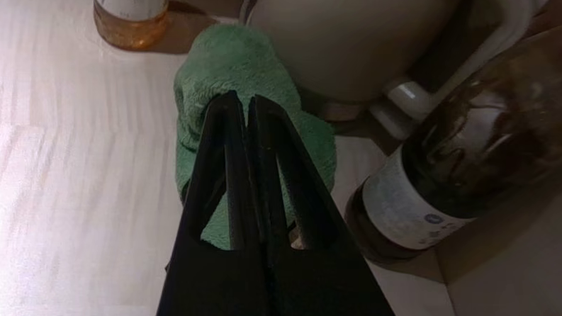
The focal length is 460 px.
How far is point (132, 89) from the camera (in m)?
0.389
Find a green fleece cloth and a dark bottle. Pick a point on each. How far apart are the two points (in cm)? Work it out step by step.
Green fleece cloth: at (231, 62), depth ≈ 31.4 cm
Dark bottle: at (514, 122), depth ≈ 21.8 cm
Offset across the image ≈ 14.0 cm
Depth offset = 31.4 - 21.8 = 9.6 cm
Distance = √(offset across the image² + depth offset²) = √(14.0² + 9.6²) = 17.0 cm
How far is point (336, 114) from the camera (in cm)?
38.1
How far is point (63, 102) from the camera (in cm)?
36.7
